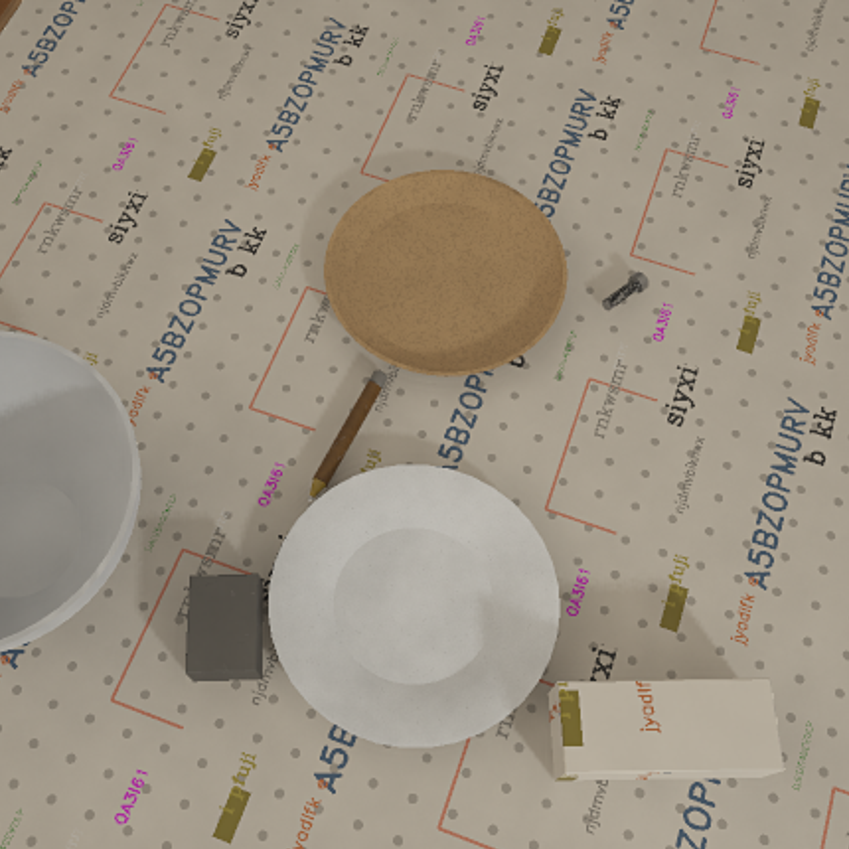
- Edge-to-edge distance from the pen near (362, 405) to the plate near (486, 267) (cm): 0.6 cm
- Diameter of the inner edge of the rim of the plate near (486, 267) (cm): 14.8 cm
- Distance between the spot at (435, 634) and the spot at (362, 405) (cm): 14.4 cm
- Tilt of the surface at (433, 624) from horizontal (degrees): 0 degrees
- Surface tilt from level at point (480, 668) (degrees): 25 degrees
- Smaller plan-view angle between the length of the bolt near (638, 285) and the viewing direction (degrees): 48 degrees
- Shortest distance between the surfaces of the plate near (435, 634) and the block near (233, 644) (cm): 0.4 cm
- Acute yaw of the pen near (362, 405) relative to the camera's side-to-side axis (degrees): 64 degrees
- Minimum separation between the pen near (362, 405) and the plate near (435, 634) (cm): 1.0 cm
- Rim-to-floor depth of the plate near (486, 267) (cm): 1.1 cm
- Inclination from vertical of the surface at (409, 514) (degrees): 64 degrees
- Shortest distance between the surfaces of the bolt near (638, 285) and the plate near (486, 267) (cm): 2.5 cm
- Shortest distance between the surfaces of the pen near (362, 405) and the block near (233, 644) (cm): 5.5 cm
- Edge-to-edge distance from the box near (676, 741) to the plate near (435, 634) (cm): 0.8 cm
